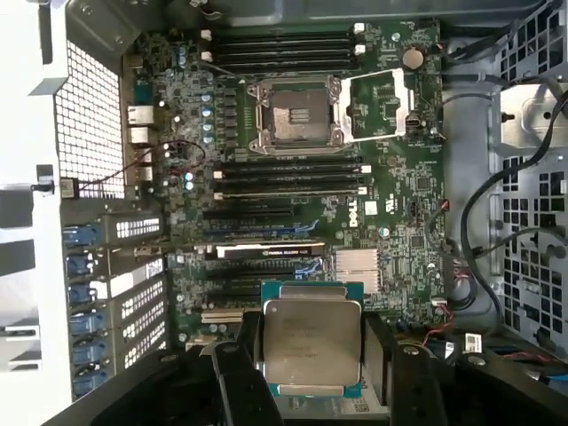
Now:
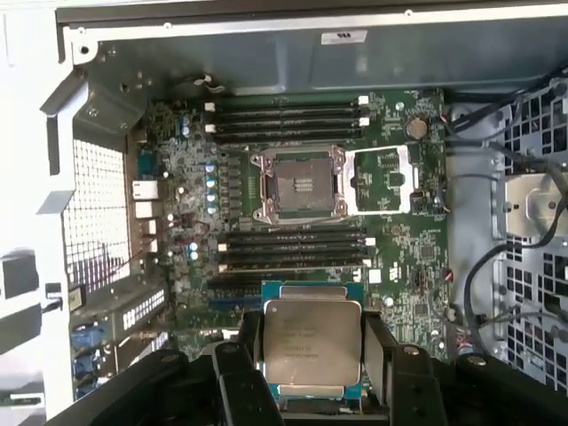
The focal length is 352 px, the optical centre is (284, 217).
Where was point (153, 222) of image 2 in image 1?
[148, 150]
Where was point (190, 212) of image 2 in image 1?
[186, 143]
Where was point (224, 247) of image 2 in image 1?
[219, 174]
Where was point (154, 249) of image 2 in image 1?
[150, 178]
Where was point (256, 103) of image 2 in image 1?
[252, 34]
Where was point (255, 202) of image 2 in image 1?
[251, 133]
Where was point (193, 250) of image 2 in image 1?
[189, 180]
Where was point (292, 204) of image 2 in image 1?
[288, 135]
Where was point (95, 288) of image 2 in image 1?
[88, 196]
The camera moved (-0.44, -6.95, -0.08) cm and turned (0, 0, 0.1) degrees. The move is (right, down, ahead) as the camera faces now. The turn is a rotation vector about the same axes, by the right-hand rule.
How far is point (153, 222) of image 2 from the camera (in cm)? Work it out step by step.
Match in image 1: (148, 150)
Lens distortion: small
With the camera's turn undone = (148, 150) rotated by (0, 0, -0.1) degrees = (148, 150)
Disparity in y = 150 − 222 = -72 px
Pixels from centre = 150 − 217 = -67 px
Depth = (focal length × move down − pixels from centre × move ahead) ÷ disparity = (352 × (-6.95) − (-67) × (-0.08)) ÷ (-72) = (-2446.4 − 5.36) ÷ (-72) = -2451.76 ÷ (-72) = 34.1 cm
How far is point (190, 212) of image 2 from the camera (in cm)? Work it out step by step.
Match in image 1: (186, 143)
Lens distortion: small
With the camera's turn undone = (186, 143) rotated by (0, 0, -0.1) degrees = (186, 143)
Disparity in y = 143 − 212 = -69 px
Pixels from centre = 143 − 217 = -74 px
Depth = (focal length × move down − pixels from centre × move ahead) ÷ disparity = (352 × (-6.95) − (-74) × (-0.08)) ÷ (-69) = (-2446.4 − 5.92) ÷ (-69) = -2452.32 ÷ (-69) = 35.5 cm
